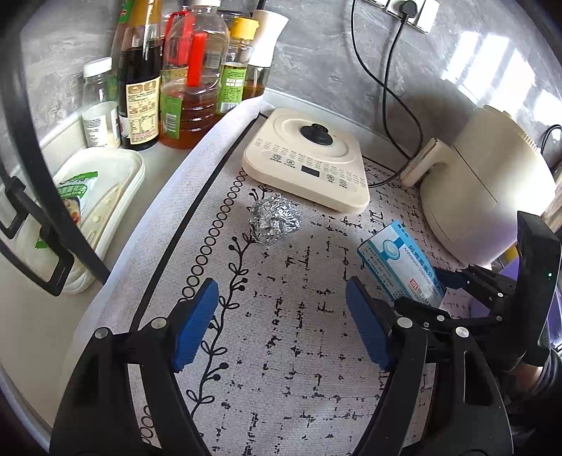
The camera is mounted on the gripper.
what depth is the spot at [246, 167] at
Roughly is fine.
Answer: approx. 24 centimeters
Let me know the depth of the spot at [279, 252]. Roughly is fine.
Answer: approx. 21 centimeters
Range to the spot at [167, 97]? Roughly is fine.
Answer: approx. 20 centimeters
Out of the spot at [452, 214] and the spot at [116, 326], which is closer in?
Answer: the spot at [116, 326]
The spot at [279, 252] to the spot at [200, 199], how far? Roughly is fine.
Answer: approx. 10 centimeters
How far away does the spot at [221, 122] sit from the point where this was shot? Roughly is fine.
Answer: approx. 25 centimeters
